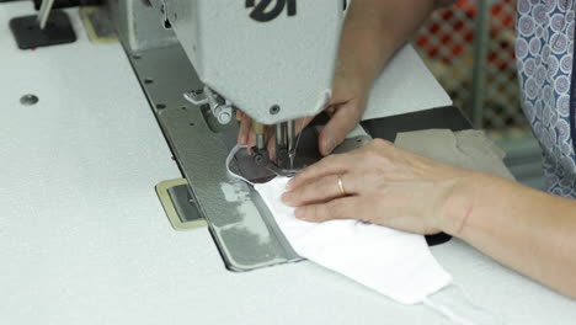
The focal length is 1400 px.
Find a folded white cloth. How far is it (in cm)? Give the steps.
Position in the image: (361, 251)
Edges: (255, 187), (444, 286)
Apparent size = sqrt((444 - 255)**2 + (286 - 187)**2) = 213 px
Actual size ~ 19.0 cm
Distance = focal length * actual size / apparent size = 1400 * 19.0 / 213 = 124.9 cm
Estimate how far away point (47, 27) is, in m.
1.600
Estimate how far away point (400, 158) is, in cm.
130.3
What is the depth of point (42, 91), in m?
1.487
